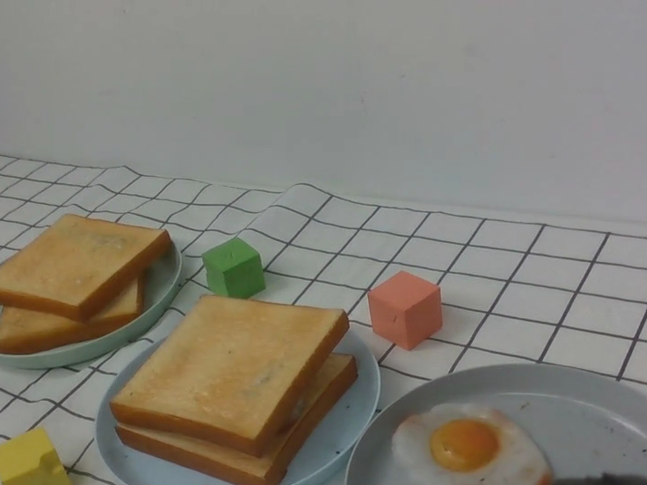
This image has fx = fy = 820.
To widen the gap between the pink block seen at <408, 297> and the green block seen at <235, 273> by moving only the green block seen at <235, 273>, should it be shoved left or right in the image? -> left
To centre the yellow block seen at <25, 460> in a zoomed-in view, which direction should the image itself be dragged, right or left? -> right
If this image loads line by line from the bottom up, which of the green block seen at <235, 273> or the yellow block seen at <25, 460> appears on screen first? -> the yellow block
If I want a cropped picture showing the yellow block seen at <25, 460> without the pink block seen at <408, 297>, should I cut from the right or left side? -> right
